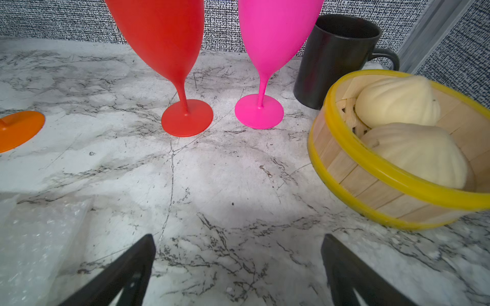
how far forward must the claw go to be level with the bubble wrap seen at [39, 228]
50 mm
how far forward must the claw go to be level with the bowl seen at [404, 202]
44 mm
The bowl, relative to the gripper: left side or right side?
right
Relative to where the hand is now, is the bubble wrap left or right?
left
